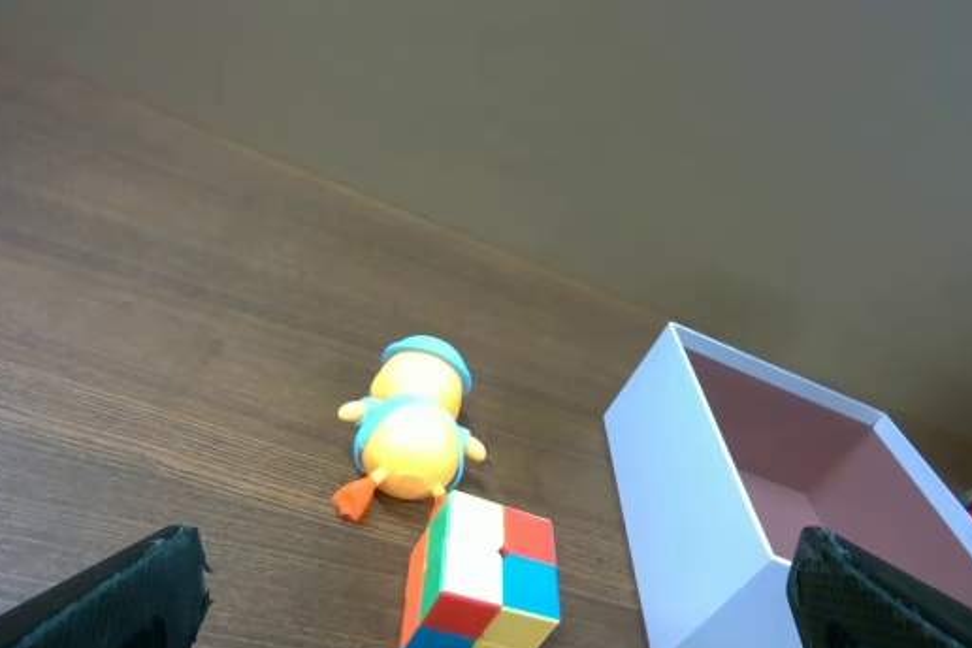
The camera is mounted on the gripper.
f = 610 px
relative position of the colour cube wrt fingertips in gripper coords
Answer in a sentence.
From the current fingertip position, the colour cube is reached by moving 0.7 centimeters to the left, 11.7 centimeters down and 8.9 centimeters forward.

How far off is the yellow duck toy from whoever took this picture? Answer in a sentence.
The depth of the yellow duck toy is 29.0 centimeters.

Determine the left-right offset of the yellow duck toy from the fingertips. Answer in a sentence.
The arm's lateral step to align the jaws with the yellow duck toy is 4.1 centimeters to the left.

